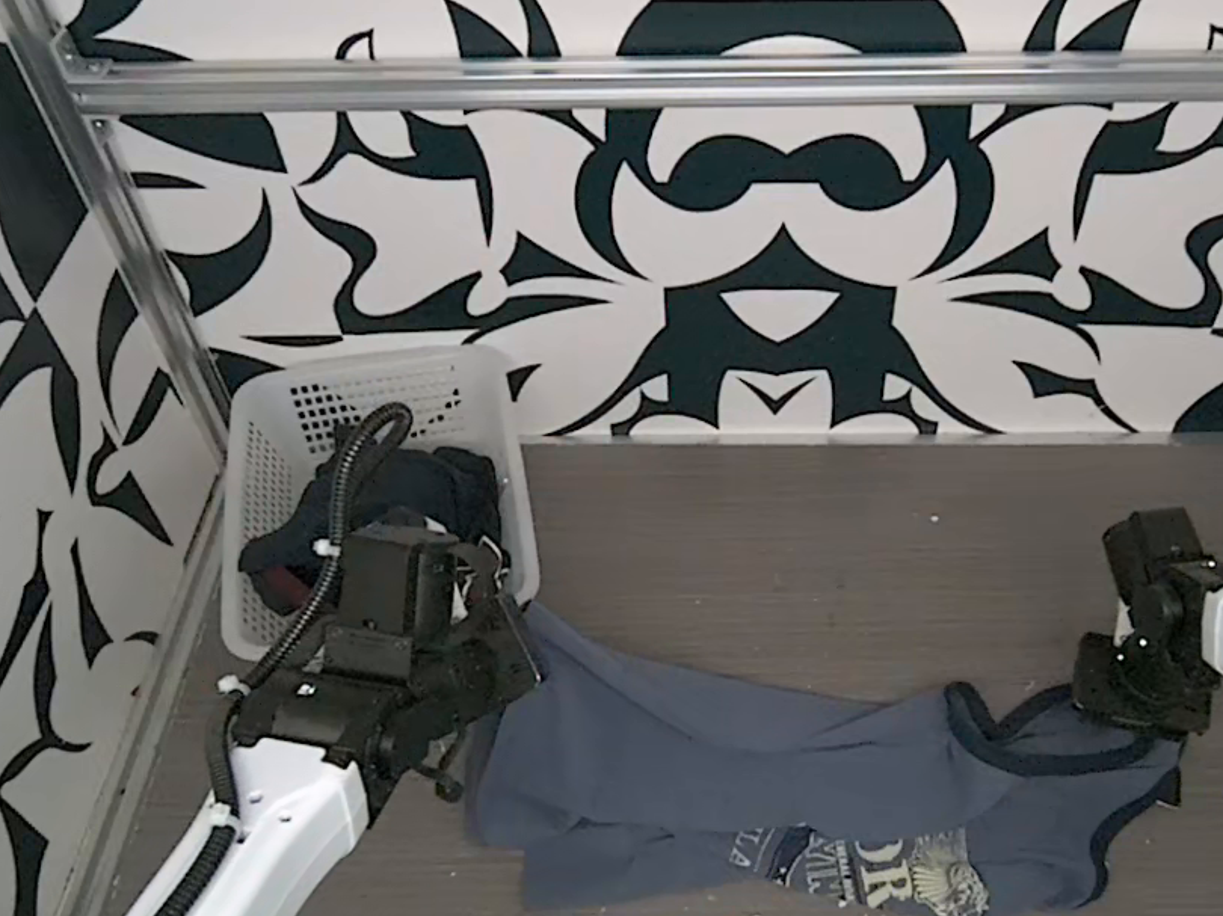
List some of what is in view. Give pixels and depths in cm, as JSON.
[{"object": "blue-grey tank top", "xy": [603, 771], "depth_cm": 90.0}, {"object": "aluminium frame back crossbar", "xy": [85, 88], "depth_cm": 94.5}]
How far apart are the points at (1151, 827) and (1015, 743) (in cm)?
12.8
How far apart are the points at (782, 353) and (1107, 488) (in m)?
0.390
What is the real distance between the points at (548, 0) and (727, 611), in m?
0.552
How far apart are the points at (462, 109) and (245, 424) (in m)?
0.379
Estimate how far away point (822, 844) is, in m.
0.918
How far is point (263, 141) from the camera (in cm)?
101.1
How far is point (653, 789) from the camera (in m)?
0.904
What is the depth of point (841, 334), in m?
1.171
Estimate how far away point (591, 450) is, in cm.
126.8
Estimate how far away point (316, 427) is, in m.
1.181
